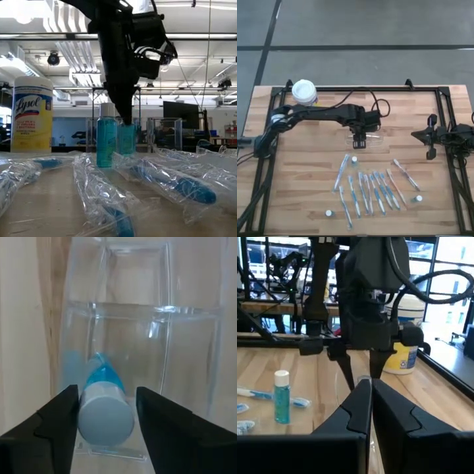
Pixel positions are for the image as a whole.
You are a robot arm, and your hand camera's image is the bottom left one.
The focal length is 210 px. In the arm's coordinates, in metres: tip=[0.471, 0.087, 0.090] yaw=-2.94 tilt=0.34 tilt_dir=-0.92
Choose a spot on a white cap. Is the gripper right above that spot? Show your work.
White cap: pixel (102, 404)
Where the gripper would land: (108, 395)
Gap right in the image: about 0.000 m
Gap up in the image: about 0.003 m
Image right, in the arm's axes = (cos(yaw), sin(yaw)) = (cos(-2.94), sin(-2.94)) = (-0.980, -0.200)
Image up, in the arm's axes = (-sin(yaw), cos(yaw)) = (0.200, -0.980)
Move = gap right * image right + gap up * image up = 0.000 * (-0.980, -0.200) + 0.003 * (0.200, -0.980) = (0.001, -0.003) m
Target = tip + move = (0.471, 0.087) + (0.001, -0.003) = (0.472, 0.084) m
Length of the move = sqrt(0.001^2 + (-0.003)^2) = 0.003 m
Lined up (within 0.02 m)? 0.003 < 0.02, so yes
